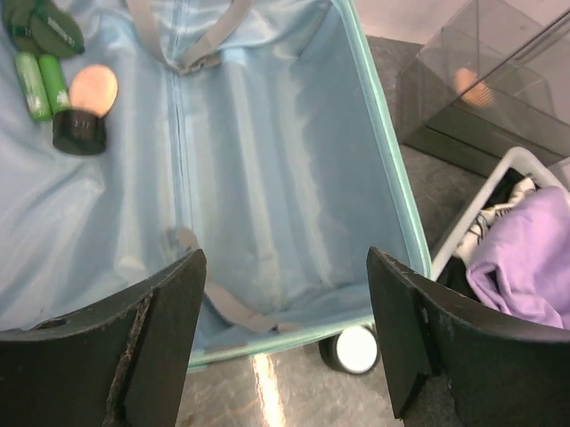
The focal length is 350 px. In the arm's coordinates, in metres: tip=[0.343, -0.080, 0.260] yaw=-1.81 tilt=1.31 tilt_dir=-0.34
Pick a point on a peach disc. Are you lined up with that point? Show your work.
Peach disc: at (93, 89)
Spot straight below the gripper: (210, 321)
Offset right in the image ~ -0.145 m
Offset up in the image ~ 0.229 m
Image right, in the arm's axes = (cos(yaw), sin(yaw)) = (cos(-1.81), sin(-1.81)) = (-0.237, -0.972)
Image up, in the arm's axes = (-sin(yaw), cos(yaw)) = (0.972, -0.237)
Move = offset right * image right + offset up * image up = -0.145 * (-0.237, -0.972) + 0.229 * (0.972, -0.237) = (0.257, 0.087) m
Target = tip + move = (0.343, -0.080) + (0.257, 0.087) = (0.600, 0.007) m
Length of the move = sqrt(0.257**2 + 0.087**2) = 0.271 m
Lined up (within 0.02 m)? 0.271 >= 0.02, so no
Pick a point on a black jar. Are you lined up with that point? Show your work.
Black jar: at (78, 132)
Spot straight below the gripper: (210, 321)
Offset right in the image ~ -0.144 m
Offset up in the image ~ 0.166 m
Image right, in the arm's axes = (cos(yaw), sin(yaw)) = (cos(-1.81), sin(-1.81)) = (-0.237, -0.972)
Image up, in the arm's axes = (-sin(yaw), cos(yaw)) = (0.972, -0.237)
Move = offset right * image right + offset up * image up = -0.144 * (-0.237, -0.972) + 0.166 * (0.972, -0.237) = (0.195, 0.101) m
Target = tip + move = (0.343, -0.080) + (0.195, 0.101) = (0.538, 0.021) m
Length of the move = sqrt(0.195**2 + 0.101**2) = 0.220 m
Lined up (within 0.02 m)? 0.220 >= 0.02, so no
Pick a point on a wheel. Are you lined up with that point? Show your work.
Wheel: at (355, 350)
Spot straight below the gripper: (210, 321)
Offset right in the image ~ 0.149 m
Offset up in the image ~ -0.025 m
Image right, in the arm's axes = (cos(yaw), sin(yaw)) = (cos(-1.81), sin(-1.81)) = (-0.237, -0.972)
Image up, in the arm's axes = (-sin(yaw), cos(yaw)) = (0.972, -0.237)
Move = offset right * image right + offset up * image up = 0.149 * (-0.237, -0.972) + (-0.025) * (0.972, -0.237) = (-0.060, -0.139) m
Target = tip + move = (0.343, -0.080) + (-0.060, -0.139) = (0.283, -0.219) m
Length of the move = sqrt((-0.060)**2 + (-0.139)**2) = 0.151 m
Lined up (within 0.02 m)? 0.151 >= 0.02, so no
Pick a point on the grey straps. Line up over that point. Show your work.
Grey straps: at (207, 43)
Spot straight below the gripper: (210, 321)
Offset right in the image ~ -0.036 m
Offset up in the image ~ 0.331 m
Image right, in the arm's axes = (cos(yaw), sin(yaw)) = (cos(-1.81), sin(-1.81)) = (-0.237, -0.972)
Image up, in the arm's axes = (-sin(yaw), cos(yaw)) = (0.972, -0.237)
Move = offset right * image right + offset up * image up = -0.036 * (-0.237, -0.972) + 0.331 * (0.972, -0.237) = (0.330, -0.043) m
Target = tip + move = (0.343, -0.080) + (0.330, -0.043) = (0.673, -0.123) m
Length of the move = sqrt(0.330**2 + (-0.043)**2) = 0.333 m
Lined up before moving (within 0.02 m)? 0.333 >= 0.02, so no
